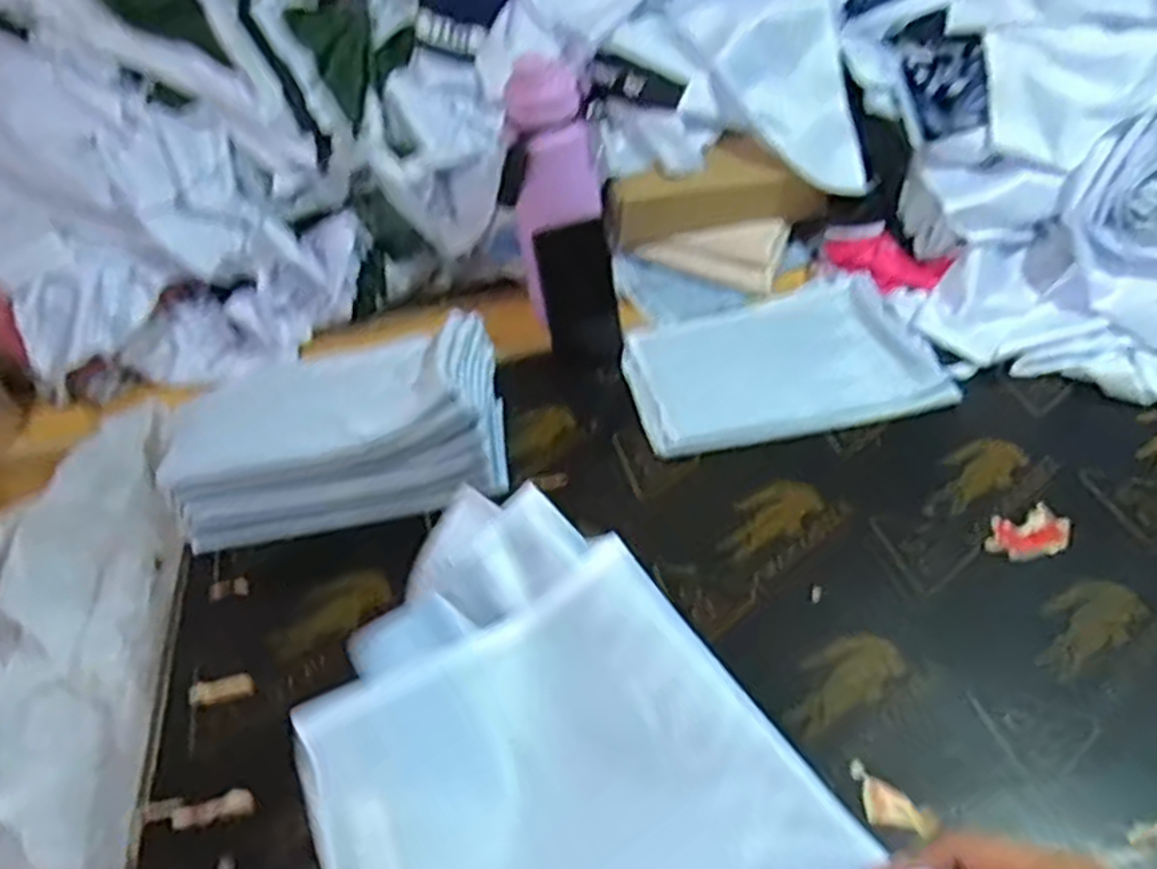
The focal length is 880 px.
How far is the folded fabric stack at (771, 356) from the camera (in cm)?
93.1
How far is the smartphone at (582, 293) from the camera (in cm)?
93.0
